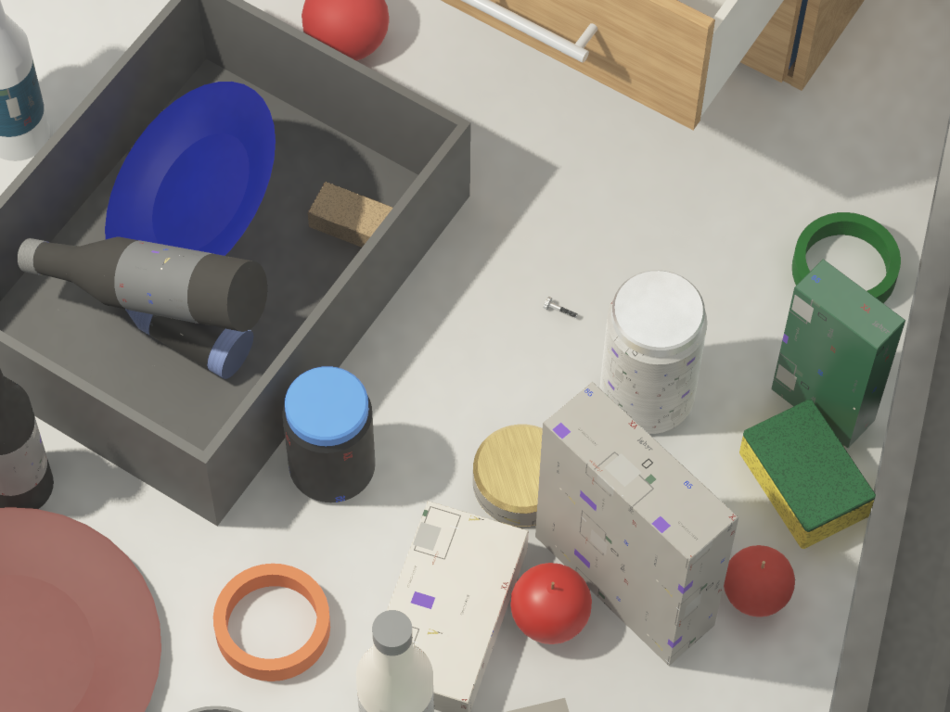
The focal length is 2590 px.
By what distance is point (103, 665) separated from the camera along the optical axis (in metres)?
2.15

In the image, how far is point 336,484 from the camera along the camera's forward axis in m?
2.20

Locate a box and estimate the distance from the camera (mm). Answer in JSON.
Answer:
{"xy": [346, 214], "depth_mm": 2341}

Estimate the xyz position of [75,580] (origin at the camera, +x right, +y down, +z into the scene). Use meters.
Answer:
(-0.337, 0.190, 2.188)

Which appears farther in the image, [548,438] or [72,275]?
[72,275]

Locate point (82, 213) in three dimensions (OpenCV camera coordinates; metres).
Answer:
(-0.359, -0.130, 2.370)

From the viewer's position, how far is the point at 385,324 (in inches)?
91.32

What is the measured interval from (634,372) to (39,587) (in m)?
0.53

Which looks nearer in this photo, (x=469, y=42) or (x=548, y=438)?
(x=548, y=438)

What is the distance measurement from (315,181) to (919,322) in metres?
0.98

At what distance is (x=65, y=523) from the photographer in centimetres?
220.3

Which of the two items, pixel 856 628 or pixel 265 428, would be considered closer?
pixel 265 428

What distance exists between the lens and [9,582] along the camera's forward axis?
7.187ft

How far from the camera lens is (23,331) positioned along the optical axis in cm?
231.0

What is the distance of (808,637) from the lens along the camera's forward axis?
7.140ft

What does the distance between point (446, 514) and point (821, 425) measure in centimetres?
33.3

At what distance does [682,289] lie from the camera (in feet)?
7.10

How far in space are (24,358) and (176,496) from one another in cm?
17.7
